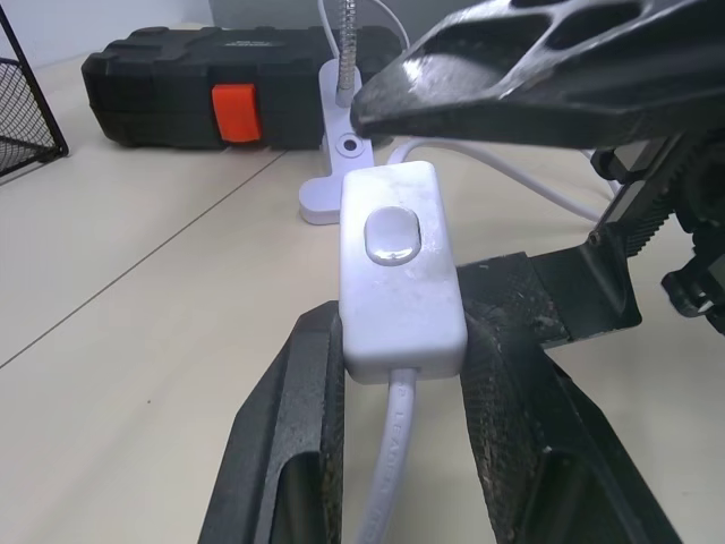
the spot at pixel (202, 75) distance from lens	32.7 cm
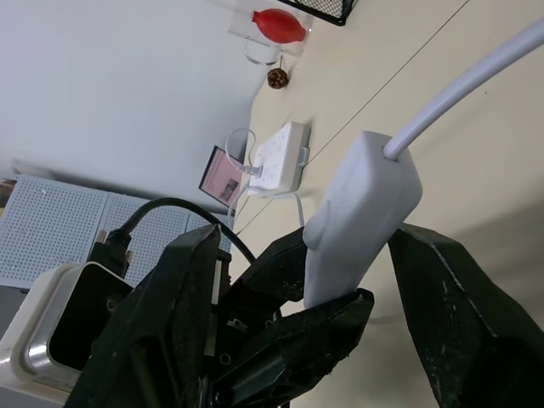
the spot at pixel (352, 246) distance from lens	8.6 cm
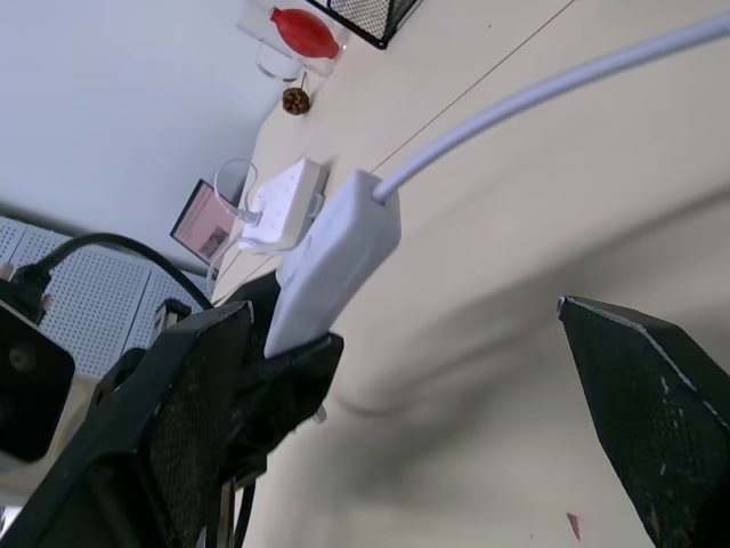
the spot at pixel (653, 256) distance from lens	13.8 cm
